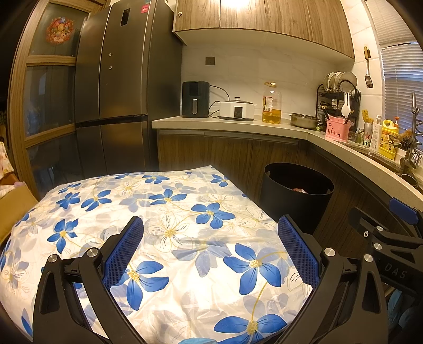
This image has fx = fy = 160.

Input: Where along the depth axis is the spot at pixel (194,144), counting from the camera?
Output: About 99.8 cm
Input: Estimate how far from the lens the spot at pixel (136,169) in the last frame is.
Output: About 98.4 cm
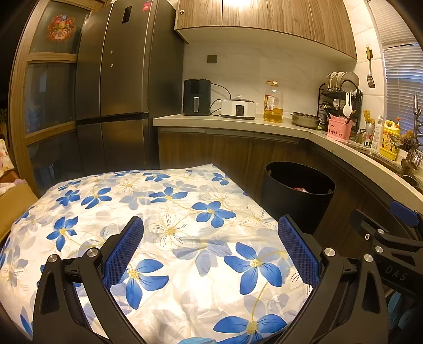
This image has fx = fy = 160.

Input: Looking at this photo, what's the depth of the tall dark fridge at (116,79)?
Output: About 76.4 cm
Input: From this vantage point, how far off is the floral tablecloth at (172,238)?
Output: About 28.6 cm
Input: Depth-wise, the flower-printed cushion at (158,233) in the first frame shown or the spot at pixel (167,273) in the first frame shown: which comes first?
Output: The spot at pixel (167,273) in the first frame shown
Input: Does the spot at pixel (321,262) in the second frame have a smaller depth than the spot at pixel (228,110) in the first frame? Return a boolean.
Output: True
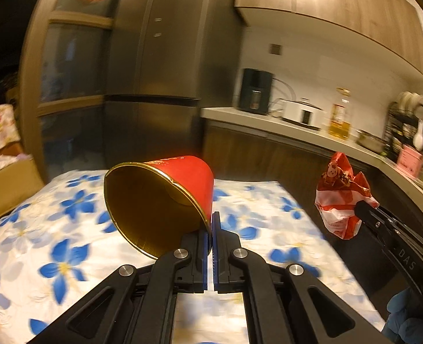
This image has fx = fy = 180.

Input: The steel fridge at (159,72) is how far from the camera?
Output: About 76.8 cm
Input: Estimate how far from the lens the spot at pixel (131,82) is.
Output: About 84.8 cm
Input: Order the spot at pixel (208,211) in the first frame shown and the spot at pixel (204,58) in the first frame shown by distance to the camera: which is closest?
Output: The spot at pixel (208,211) in the first frame shown
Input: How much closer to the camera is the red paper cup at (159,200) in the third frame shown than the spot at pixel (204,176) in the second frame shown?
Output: 42.8 cm
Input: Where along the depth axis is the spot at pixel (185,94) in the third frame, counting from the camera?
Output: About 76.8 cm
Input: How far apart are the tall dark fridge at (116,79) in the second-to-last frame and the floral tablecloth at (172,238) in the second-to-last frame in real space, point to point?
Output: About 98.5 cm
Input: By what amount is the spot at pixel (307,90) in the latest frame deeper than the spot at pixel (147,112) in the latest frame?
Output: About 21.9 cm
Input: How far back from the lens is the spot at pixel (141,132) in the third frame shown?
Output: About 93.3 cm
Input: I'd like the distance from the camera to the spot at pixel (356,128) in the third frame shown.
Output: About 101.9 cm
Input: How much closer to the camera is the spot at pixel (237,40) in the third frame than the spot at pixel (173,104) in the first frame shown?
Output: 25.5 cm
